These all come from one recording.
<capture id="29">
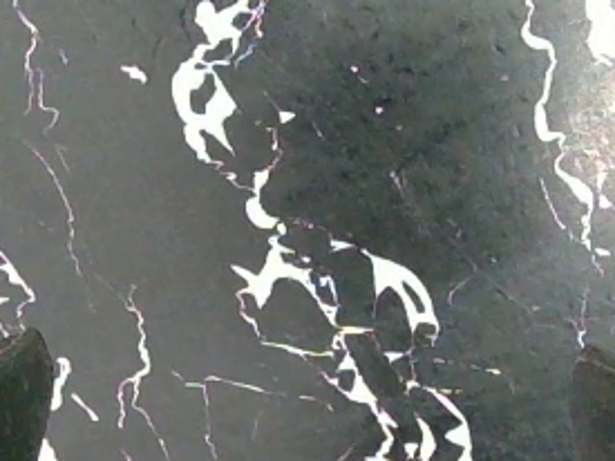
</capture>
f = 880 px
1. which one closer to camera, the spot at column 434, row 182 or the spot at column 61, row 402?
The spot at column 434, row 182
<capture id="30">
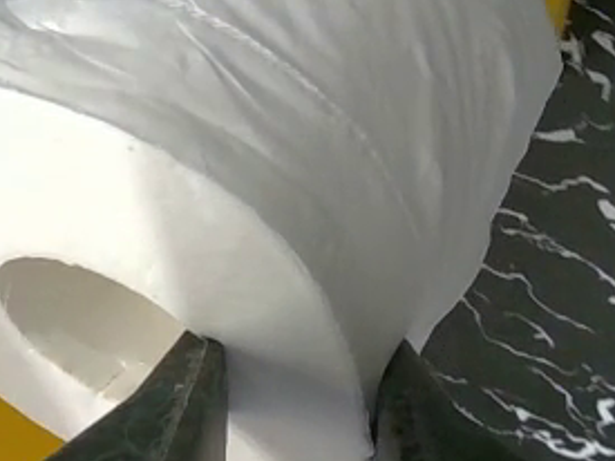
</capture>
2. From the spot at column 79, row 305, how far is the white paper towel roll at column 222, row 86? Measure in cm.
~6.2 cm
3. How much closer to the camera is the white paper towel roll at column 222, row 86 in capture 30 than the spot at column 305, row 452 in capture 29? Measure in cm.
14.9 cm
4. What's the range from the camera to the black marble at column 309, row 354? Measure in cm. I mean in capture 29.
~25.4 cm
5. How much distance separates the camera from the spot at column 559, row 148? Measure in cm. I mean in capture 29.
~22.6 cm
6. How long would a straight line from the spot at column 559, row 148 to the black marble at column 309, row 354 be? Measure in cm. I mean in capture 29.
~9.1 cm
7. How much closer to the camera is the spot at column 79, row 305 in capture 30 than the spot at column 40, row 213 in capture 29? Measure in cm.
9.3 cm
